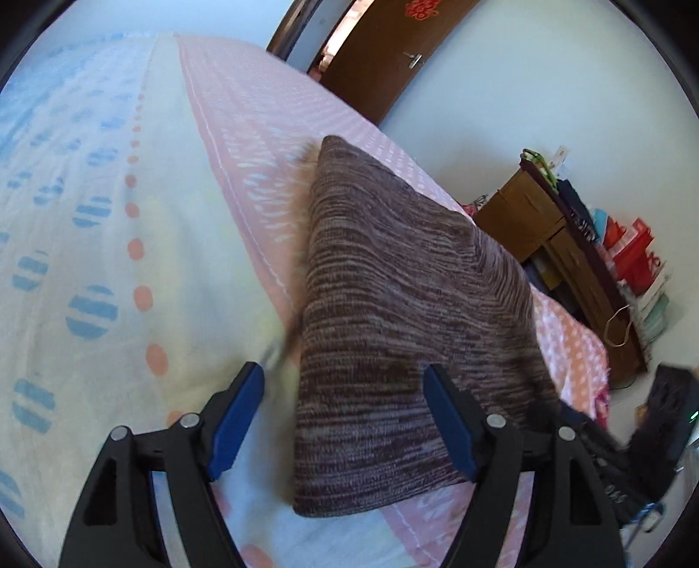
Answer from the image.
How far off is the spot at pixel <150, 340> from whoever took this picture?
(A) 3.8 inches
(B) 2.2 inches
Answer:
(A)
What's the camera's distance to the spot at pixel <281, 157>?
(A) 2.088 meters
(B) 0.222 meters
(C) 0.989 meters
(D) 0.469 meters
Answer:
(B)
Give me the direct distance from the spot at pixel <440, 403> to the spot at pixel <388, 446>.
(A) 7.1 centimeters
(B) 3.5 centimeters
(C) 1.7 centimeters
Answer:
(B)
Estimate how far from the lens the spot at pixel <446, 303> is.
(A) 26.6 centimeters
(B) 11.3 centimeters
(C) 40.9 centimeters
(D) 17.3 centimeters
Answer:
(D)
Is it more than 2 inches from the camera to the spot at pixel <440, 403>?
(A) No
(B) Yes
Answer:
(B)
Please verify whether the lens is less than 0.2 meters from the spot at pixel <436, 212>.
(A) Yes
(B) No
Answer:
(B)
